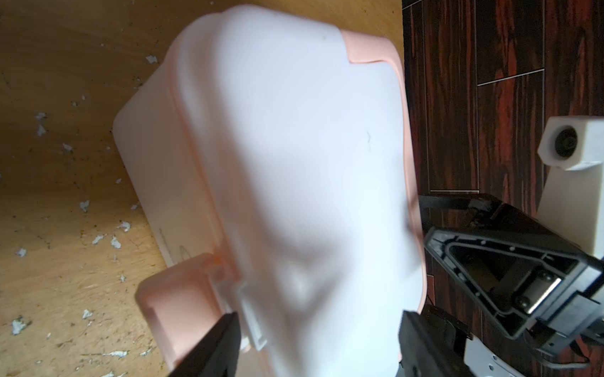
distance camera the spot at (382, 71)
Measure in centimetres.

13.6 cm

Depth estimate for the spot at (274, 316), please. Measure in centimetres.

9.1 cm

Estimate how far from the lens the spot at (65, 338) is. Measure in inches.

6.3 in

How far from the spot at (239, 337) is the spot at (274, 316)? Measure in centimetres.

1.5 cm

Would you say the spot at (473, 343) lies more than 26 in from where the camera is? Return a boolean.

False

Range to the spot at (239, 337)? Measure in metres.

0.081 m

